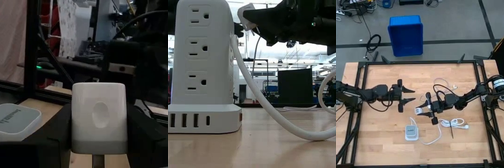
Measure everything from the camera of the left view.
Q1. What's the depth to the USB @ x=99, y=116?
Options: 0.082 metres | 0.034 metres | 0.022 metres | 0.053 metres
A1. 0.082 metres

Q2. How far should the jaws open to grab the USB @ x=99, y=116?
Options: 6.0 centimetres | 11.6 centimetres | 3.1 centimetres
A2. 3.1 centimetres

